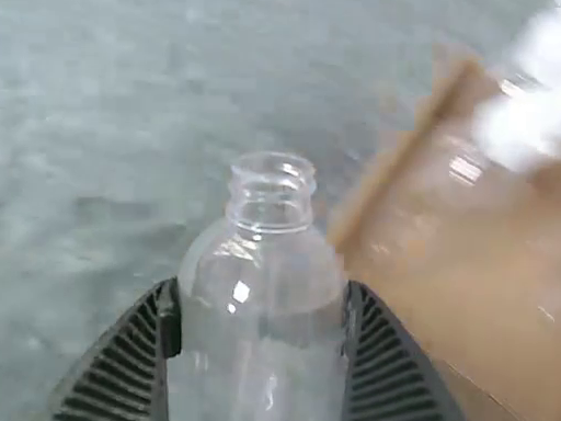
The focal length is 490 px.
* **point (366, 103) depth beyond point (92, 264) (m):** 0.074
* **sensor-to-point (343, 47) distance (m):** 0.357
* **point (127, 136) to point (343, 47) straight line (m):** 0.166
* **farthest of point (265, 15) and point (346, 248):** point (265, 15)
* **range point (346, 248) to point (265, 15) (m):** 0.178
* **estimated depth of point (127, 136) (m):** 0.296
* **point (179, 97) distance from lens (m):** 0.314
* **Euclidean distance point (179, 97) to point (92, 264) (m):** 0.118
